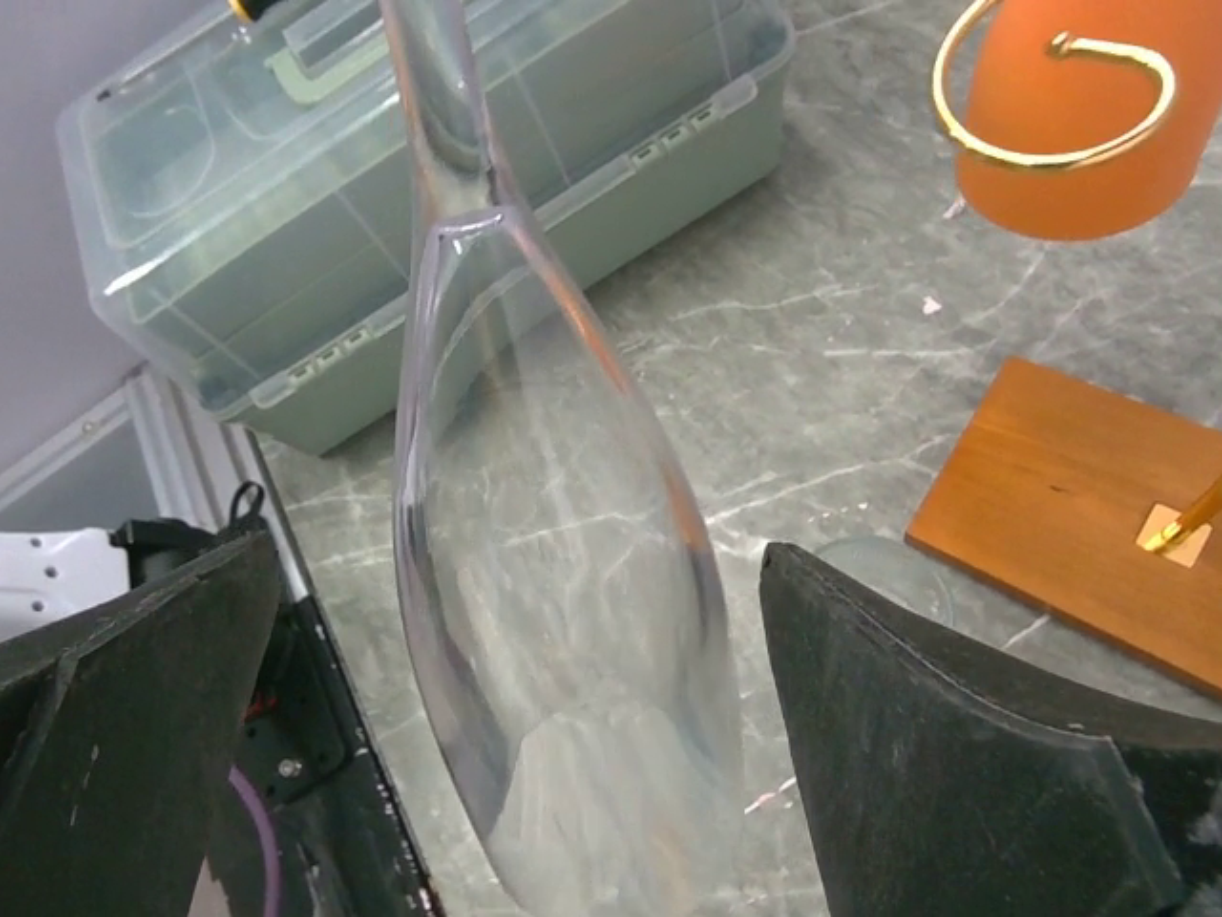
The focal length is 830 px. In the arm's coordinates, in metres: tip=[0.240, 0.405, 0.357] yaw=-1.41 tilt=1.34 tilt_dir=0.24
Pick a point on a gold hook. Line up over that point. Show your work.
Gold hook: pixel (1135, 138)
Going straight down, the gripper lands at: (513, 558)
Error right in the picture ≈ 0.126 m
Error up in the picture ≈ 0.083 m
Picture right, in the arm's axes = (cos(yaw), sin(yaw)) = (cos(-1.41), sin(-1.41)) = (0.160, -0.987)
Picture up, in the arm's axes = (-sin(yaw), cos(yaw)) = (0.987, 0.160)
Move = error right · picture right + error up · picture up = 0.126 · (0.160, -0.987) + 0.083 · (0.987, 0.160) = (0.102, -0.111) m
New position = tip + move = (0.240, 0.405) + (0.102, -0.111) = (0.342, 0.294) m
Length of the move = √(0.102² + (-0.111)²) = 0.151 m
Already lined up (within 0.02 m)? 0.151 ≥ 0.02, so no
